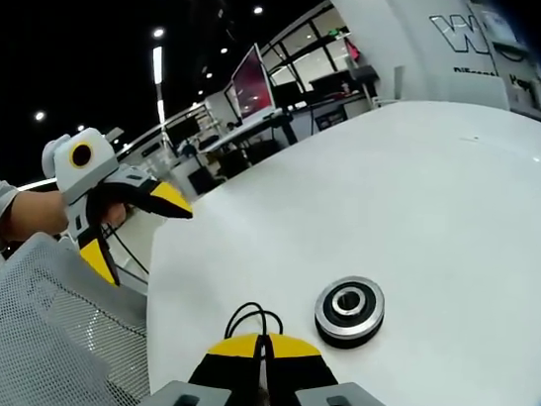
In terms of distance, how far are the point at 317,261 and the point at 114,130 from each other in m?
4.68

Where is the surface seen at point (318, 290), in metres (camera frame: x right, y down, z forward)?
(0.037, 0.064, 0.143)

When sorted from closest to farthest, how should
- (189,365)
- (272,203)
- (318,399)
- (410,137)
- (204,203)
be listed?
(318,399) < (189,365) < (272,203) < (410,137) < (204,203)

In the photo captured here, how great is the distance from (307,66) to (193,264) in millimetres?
4011

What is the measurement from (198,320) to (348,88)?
2681 mm

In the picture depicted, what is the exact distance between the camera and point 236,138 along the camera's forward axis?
2.002 feet

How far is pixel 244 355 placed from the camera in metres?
0.07

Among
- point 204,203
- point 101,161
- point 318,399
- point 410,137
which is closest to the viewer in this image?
point 318,399

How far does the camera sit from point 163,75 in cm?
284.9

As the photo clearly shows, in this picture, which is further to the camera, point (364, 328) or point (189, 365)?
point (189, 365)

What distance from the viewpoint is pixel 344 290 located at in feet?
0.37

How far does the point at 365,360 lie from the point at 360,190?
20.0 centimetres

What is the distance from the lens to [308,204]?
0.865ft

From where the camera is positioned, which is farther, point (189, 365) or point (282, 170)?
point (282, 170)

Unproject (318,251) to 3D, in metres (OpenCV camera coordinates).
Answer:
(0.044, 0.043, 0.182)

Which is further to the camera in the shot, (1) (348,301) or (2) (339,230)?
(2) (339,230)

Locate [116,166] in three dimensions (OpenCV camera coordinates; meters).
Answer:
(-0.178, -0.048, 0.193)

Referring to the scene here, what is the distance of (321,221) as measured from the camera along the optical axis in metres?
0.22

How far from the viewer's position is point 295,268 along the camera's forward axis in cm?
17.4

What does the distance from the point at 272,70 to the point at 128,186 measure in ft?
14.89

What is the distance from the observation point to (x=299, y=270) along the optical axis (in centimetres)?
17.0

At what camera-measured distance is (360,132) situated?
491 mm

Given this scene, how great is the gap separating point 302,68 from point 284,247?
13.419ft
